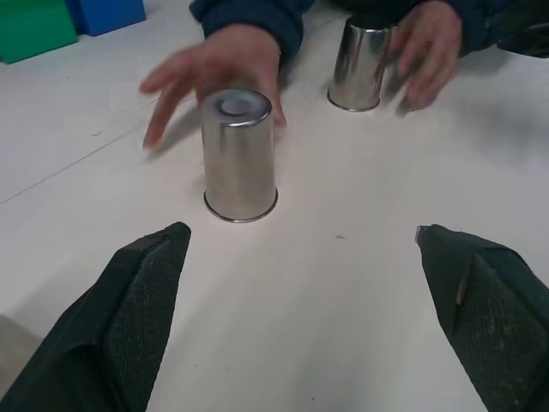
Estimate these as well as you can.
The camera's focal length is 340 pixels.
Q: Find the depth of point [10, 293]. I need it in centimeters. Roughly is fine. Number only.
A: 21
Q: Find the depth of point [309, 157]. I need it in centimeters. Roughly is fine. Number only.
A: 31
Q: Find the depth of point [126, 360]. I need it in centimeters. Roughly is fine. Number only.
A: 6
Q: Find the depth of point [132, 175]. I need it in centimeters. Roughly is fine. Number only.
A: 29
Q: Find the depth of point [296, 195]. I need it in centimeters. Roughly is fine. Number only.
A: 28
Q: Find the depth of point [234, 164]. I need it in centimeters. Roughly is fine. Number only.
A: 23
